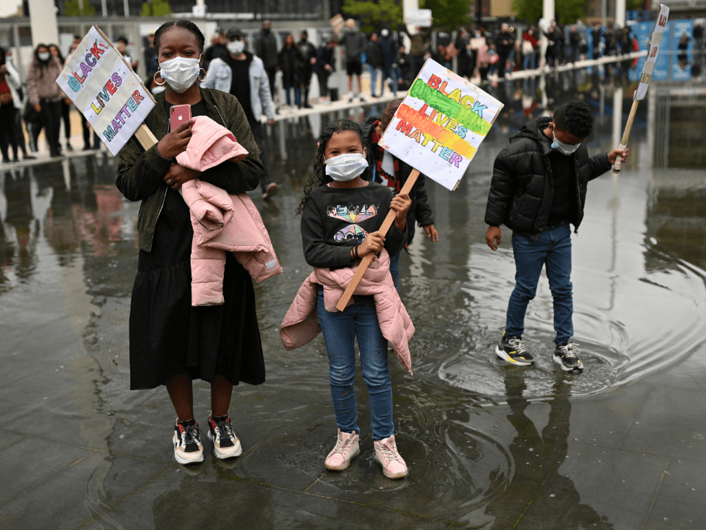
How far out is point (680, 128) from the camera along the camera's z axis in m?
16.0

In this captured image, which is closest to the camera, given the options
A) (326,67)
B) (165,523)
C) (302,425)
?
(165,523)

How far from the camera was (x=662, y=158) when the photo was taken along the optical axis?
40.5 ft

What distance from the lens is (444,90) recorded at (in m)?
3.78

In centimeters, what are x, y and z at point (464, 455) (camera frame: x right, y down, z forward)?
(55, 93, 388)

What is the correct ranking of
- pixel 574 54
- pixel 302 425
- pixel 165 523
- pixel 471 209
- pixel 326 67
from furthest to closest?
pixel 574 54 → pixel 326 67 → pixel 471 209 → pixel 302 425 → pixel 165 523

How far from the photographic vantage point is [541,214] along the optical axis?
478cm

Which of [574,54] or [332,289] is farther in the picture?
[574,54]

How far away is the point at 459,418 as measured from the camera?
428cm

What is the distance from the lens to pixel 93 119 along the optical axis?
12.2ft

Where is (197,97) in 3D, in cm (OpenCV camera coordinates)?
(-72, -78, 374)

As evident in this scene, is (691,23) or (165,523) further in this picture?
(691,23)

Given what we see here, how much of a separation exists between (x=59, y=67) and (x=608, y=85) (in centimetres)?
2028

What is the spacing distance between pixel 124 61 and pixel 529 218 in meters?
2.48

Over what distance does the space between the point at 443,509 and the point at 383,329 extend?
83cm

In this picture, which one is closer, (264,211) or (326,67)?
(264,211)

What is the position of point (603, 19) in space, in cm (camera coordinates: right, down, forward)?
(1861, -1821, 5844)

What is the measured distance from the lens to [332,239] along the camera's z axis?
12.1 feet

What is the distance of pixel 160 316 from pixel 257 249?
1.79 ft

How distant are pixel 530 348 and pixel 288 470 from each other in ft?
6.88

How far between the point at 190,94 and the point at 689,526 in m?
2.86

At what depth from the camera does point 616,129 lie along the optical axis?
52.8 ft

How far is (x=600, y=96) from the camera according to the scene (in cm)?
2400
